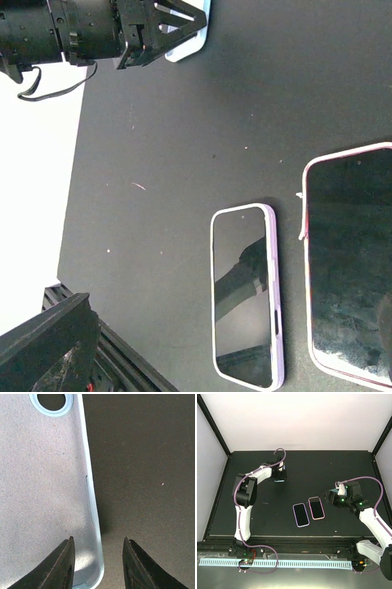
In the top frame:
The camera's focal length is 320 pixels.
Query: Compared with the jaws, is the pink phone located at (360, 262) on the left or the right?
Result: Right.
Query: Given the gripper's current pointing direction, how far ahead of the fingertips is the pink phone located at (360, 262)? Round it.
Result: 4 inches along the approach axis.
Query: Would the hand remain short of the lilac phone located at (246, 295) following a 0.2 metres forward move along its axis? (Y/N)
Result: N
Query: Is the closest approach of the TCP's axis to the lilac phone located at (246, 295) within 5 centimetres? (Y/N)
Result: N
